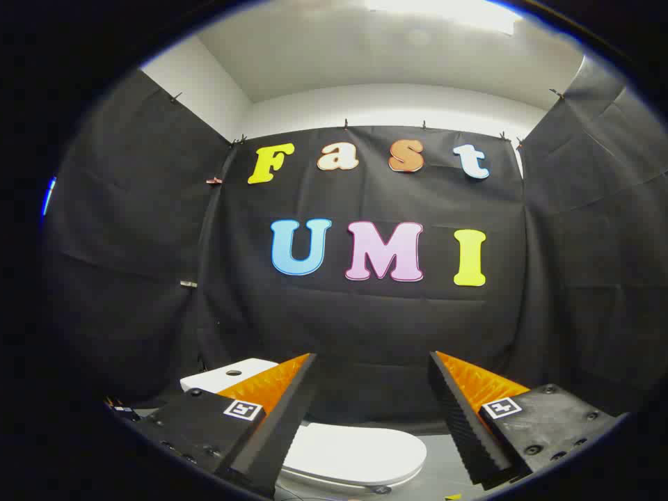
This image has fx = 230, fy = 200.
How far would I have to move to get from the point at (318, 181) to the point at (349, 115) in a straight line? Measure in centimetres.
75.1 cm

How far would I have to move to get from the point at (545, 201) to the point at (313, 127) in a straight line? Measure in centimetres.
159.1 cm

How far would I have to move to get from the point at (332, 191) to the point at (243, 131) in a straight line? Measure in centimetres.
134.7 cm

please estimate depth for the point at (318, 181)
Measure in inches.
48.6 in

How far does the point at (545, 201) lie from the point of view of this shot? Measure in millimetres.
713 mm

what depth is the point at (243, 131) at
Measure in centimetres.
171.3 cm

